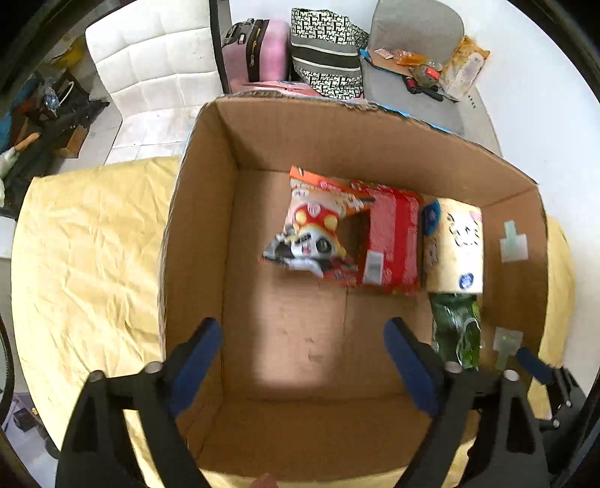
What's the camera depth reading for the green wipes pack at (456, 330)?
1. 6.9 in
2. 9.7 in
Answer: 1
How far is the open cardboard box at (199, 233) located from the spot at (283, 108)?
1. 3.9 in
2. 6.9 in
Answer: 1
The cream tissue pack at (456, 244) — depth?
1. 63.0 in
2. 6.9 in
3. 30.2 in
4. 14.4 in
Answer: 2
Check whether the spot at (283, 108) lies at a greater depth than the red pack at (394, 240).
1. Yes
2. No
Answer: 2
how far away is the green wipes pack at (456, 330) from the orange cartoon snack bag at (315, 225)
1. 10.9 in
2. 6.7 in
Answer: 2
